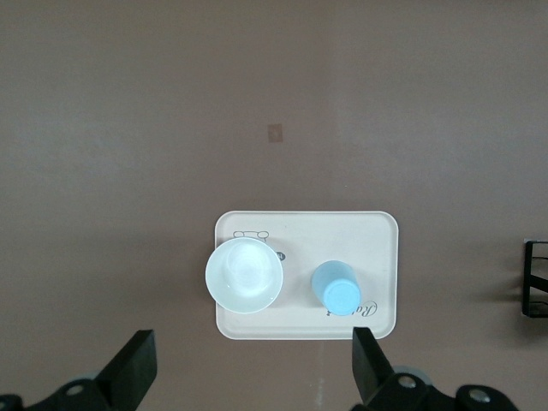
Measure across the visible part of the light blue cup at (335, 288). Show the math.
Actual span ≈ 6.4 cm
Edges: (317, 298), (355, 279)
Span in the image = sqrt((355 - 317)^2 + (298 - 279)^2) = 42 px
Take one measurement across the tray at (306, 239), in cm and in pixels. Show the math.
Actual span ≈ 22.0 cm
Edges: (306, 211), (306, 339)
Span in the image = 339 - 211 = 128 px
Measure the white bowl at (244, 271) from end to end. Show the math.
Actual span ≈ 11.8 cm
Edges: (205, 275), (282, 275)
Span in the image = 282 - 205 = 77 px
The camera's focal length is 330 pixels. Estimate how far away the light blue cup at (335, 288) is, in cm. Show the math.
Distance from the camera = focal length * actual span / span in the image = 330 * 6.4 / 42 = 50.3 cm
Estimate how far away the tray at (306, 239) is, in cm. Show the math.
Distance from the camera = focal length * actual span / span in the image = 330 * 22.0 / 128 = 56.7 cm
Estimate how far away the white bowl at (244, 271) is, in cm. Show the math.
Distance from the camera = focal length * actual span / span in the image = 330 * 11.8 / 77 = 50.6 cm
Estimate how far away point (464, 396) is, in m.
0.096
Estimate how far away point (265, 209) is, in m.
0.559
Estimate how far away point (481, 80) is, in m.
0.545
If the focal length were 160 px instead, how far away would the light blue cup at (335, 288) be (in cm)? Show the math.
Distance from the camera = focal length * actual span / span in the image = 160 * 6.4 / 42 = 24.4 cm
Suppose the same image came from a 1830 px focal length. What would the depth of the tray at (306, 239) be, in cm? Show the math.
Distance from the camera = focal length * actual span / span in the image = 1830 * 22.0 / 128 = 314.5 cm
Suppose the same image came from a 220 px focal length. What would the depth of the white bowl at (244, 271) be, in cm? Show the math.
Distance from the camera = focal length * actual span / span in the image = 220 * 11.8 / 77 = 33.7 cm
